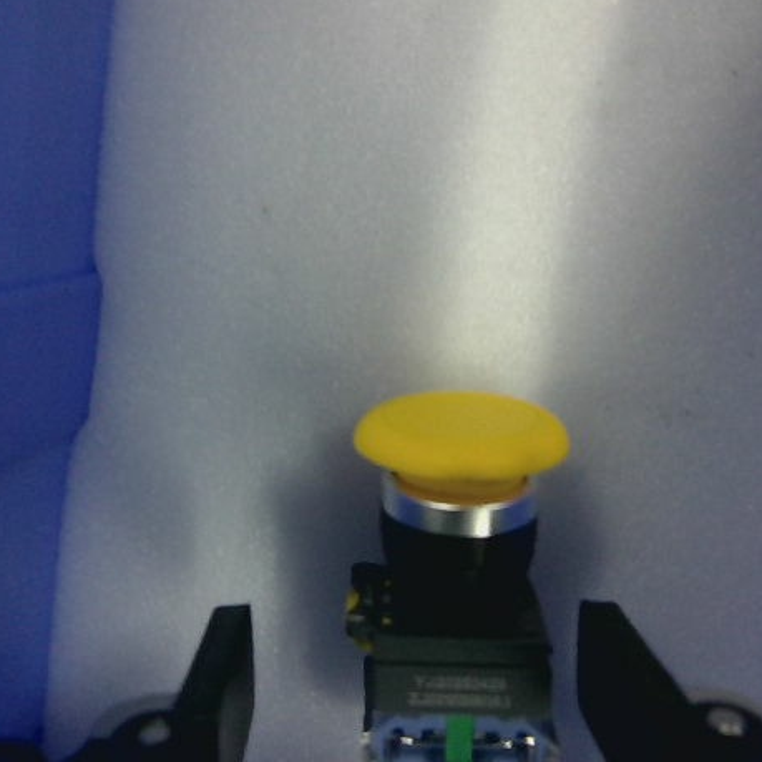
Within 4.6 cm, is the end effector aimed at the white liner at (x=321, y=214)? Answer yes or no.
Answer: No.
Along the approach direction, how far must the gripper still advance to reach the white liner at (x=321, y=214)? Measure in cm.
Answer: Roughly 1.2 cm.
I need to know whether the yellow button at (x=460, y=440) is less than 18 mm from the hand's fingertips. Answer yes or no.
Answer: No.
